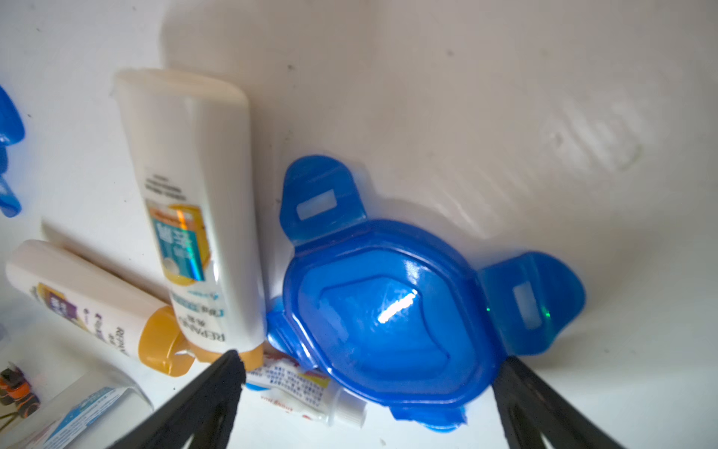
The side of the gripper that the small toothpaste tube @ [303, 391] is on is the left.
